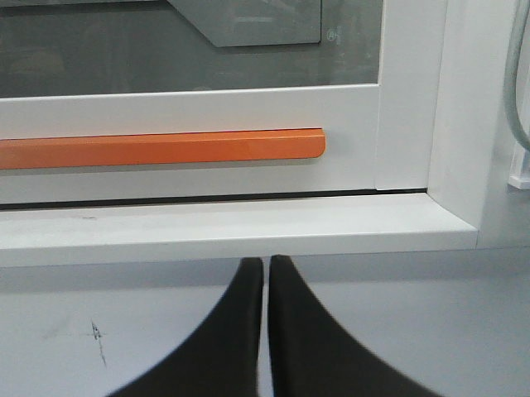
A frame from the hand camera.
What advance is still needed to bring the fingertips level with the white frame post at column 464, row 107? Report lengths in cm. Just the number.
27.3
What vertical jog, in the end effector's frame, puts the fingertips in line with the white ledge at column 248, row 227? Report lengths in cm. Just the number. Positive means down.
+10.4
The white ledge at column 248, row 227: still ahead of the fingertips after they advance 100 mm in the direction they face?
yes
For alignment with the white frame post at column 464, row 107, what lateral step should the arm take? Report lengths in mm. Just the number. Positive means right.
+186
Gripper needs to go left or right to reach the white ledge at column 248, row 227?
left
